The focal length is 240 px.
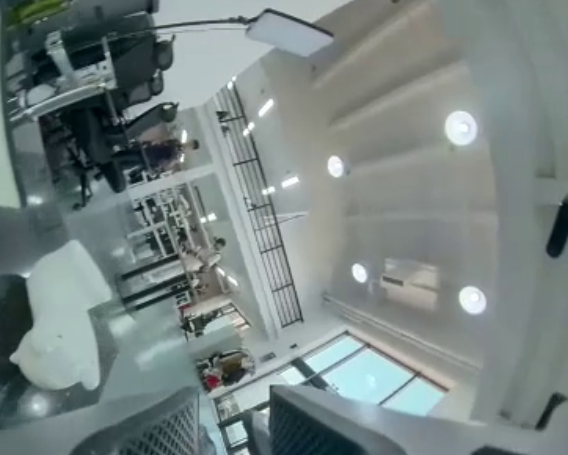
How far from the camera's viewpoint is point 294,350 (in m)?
6.565

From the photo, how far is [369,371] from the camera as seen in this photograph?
5381 millimetres

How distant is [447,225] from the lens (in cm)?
516.0

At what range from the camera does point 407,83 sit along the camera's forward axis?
5.108m

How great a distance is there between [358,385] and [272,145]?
7.105 meters

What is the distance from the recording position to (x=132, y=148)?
75.44 inches

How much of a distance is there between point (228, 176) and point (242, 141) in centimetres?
140.8

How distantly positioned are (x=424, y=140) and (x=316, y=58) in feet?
13.370

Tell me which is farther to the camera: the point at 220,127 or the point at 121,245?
the point at 220,127

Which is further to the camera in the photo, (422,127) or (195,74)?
(422,127)

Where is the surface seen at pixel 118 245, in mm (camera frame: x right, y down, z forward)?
(-2318, 191, 2844)

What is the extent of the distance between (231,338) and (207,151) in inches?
228.45

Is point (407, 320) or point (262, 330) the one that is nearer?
point (407, 320)

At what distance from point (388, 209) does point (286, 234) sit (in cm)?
309.3

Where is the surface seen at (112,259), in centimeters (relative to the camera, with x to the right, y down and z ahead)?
(-203.3, 33.0, 235.2)

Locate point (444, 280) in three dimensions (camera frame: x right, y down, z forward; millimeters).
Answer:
(3957, 1132, 5366)

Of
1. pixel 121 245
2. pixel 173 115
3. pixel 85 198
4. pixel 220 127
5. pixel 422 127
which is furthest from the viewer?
pixel 220 127

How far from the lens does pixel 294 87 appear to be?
7.275 meters

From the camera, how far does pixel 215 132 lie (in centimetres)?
649.0

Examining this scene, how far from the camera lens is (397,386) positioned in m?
4.669

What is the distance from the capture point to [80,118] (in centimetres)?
115.8

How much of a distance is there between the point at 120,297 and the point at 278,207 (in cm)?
590.0

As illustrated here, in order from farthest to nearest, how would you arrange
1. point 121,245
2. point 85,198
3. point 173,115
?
point 121,245 → point 173,115 → point 85,198
